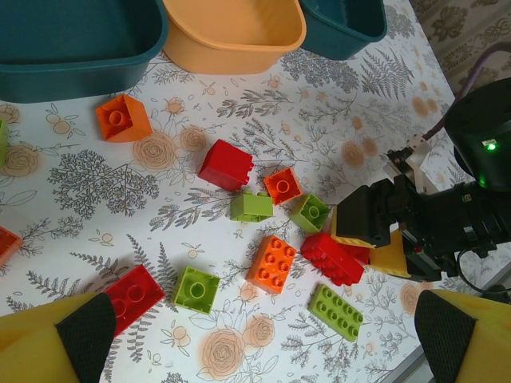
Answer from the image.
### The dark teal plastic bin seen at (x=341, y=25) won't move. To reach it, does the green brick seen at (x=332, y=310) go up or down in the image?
up

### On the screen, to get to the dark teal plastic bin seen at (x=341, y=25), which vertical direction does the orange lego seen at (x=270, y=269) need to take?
up

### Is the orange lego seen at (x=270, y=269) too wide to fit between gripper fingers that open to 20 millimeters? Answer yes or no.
Yes.

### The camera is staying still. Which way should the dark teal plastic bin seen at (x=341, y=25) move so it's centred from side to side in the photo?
left

